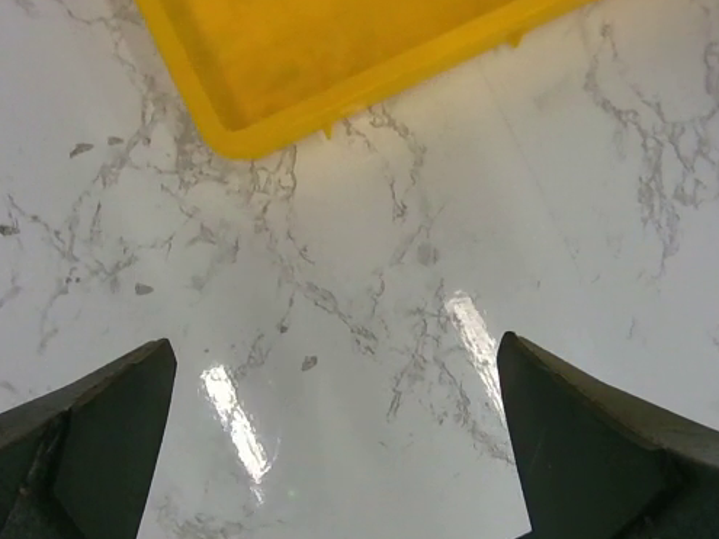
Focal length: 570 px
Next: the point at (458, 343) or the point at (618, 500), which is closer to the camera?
the point at (618, 500)
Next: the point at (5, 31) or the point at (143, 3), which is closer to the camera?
the point at (143, 3)
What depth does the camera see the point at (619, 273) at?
34.2 centimetres
